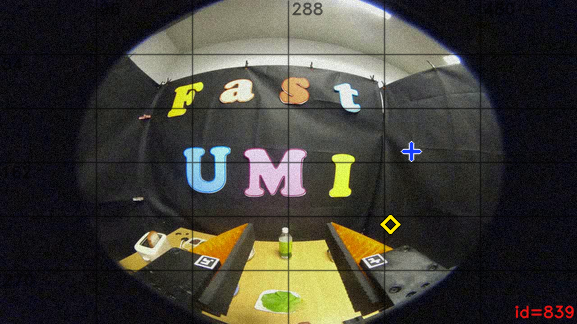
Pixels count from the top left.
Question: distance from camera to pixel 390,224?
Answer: 75 cm

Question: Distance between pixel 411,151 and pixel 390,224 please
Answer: 56 cm

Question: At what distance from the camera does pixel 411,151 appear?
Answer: 69 cm

